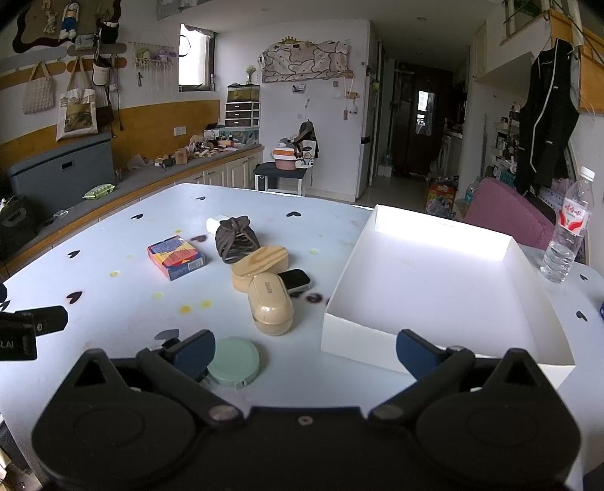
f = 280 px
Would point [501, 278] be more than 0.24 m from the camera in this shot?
yes
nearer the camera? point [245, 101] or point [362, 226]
point [362, 226]
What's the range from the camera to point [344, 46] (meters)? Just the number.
2.12
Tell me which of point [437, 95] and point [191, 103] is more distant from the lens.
point [437, 95]
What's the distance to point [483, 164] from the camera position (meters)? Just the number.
2.08
